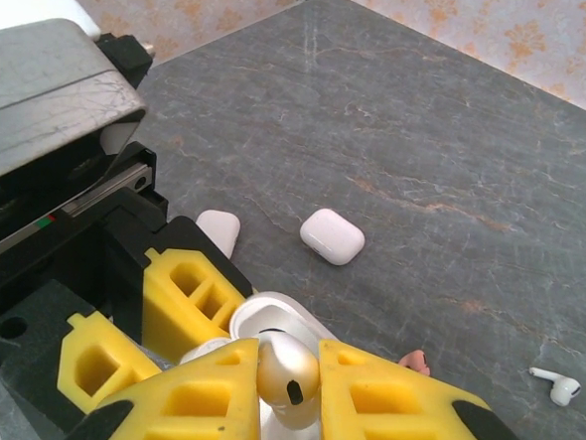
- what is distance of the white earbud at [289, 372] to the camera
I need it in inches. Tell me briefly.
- About 3.3 inches from the camera.
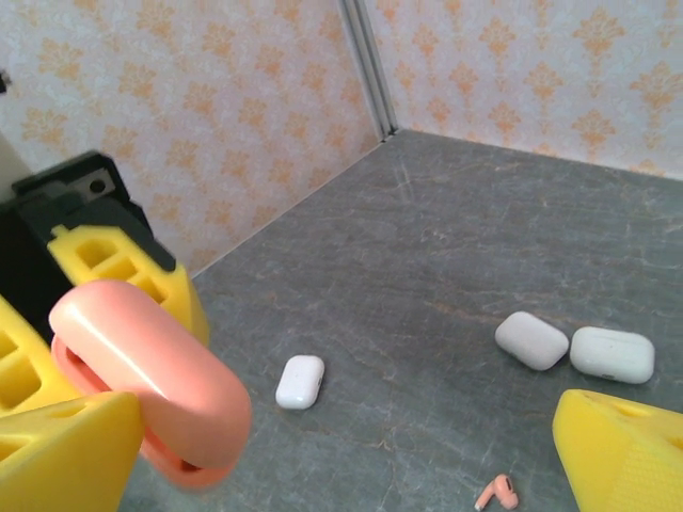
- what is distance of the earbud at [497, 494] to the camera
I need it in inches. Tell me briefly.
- About 12.0 inches from the camera.
